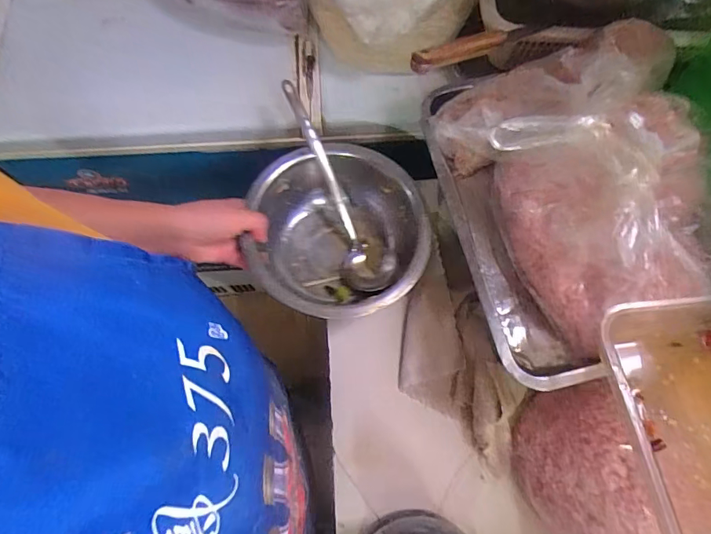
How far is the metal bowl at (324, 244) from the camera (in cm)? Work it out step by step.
Endpoints: (239, 238), (432, 237)
True size ≈ 25.0 cm
Apparent size = sqrt((432 - 239)^2 + (238 - 237)^2) = 193 px
Focal length ≈ 470 px
Depth = focal length * true size / apparent size = 470 * 25.0 / 193 = 60.9 cm
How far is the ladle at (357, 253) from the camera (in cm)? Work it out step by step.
Endpoints: (290, 81), (353, 291)
True size ≈ 28.5 cm
Apparent size = sqrt((353 - 290)^2 + (291 - 81)^2) = 219 px
Depth = focal length * true size / apparent size = 470 * 28.5 / 219 = 61.2 cm
